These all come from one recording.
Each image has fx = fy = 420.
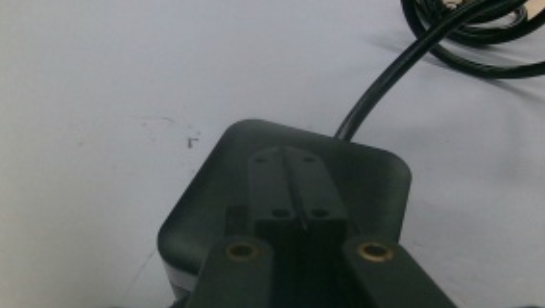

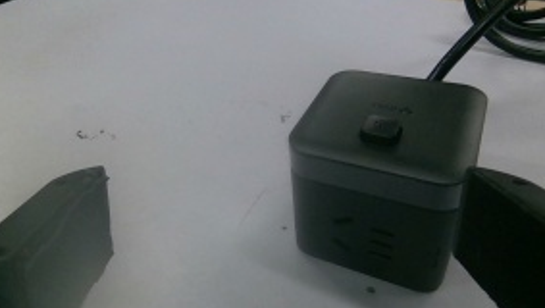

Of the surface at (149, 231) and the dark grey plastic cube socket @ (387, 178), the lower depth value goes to the dark grey plastic cube socket @ (387, 178).
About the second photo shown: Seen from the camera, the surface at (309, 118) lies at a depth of 15.4 cm.
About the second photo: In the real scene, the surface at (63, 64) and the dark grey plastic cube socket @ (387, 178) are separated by 31.9 cm, point to point.
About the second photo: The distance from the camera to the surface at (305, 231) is 16.8 cm.
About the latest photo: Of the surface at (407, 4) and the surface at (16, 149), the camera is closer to the surface at (16, 149).
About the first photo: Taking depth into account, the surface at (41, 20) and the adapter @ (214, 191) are 27.8 cm apart.
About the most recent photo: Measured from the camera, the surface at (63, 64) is 35.1 cm away.
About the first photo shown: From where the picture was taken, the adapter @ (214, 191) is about 11.6 cm away.
